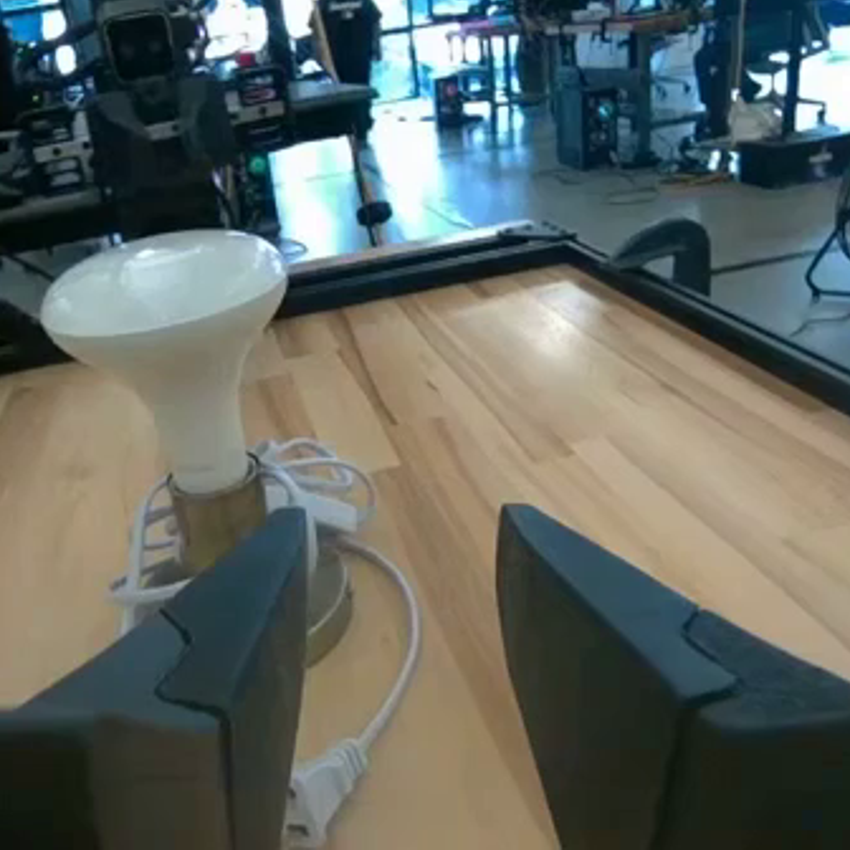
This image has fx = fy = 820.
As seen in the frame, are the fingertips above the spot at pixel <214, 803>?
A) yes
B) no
A)
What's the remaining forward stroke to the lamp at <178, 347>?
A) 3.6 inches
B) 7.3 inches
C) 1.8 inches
B)
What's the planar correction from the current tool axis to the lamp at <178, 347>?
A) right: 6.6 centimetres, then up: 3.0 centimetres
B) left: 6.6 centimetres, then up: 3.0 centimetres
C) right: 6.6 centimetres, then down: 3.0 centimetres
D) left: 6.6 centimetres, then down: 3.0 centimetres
D)
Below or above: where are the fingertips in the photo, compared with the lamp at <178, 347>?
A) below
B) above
A)
